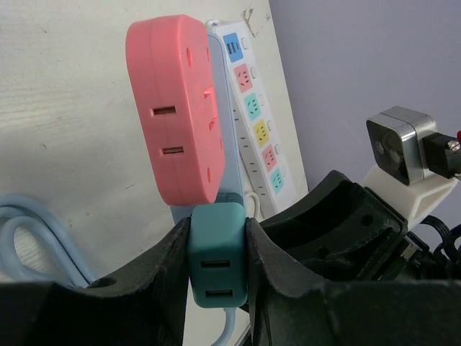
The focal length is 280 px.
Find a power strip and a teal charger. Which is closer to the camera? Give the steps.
Power strip: at (260, 145), depth ≈ 41.8 cm
Teal charger: at (217, 234), depth ≈ 12.3 cm
Depths: 12.3 < 41.8
Closer to the camera: teal charger
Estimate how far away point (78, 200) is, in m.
0.24
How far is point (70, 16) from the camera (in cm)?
24.1
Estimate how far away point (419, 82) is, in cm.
49.1
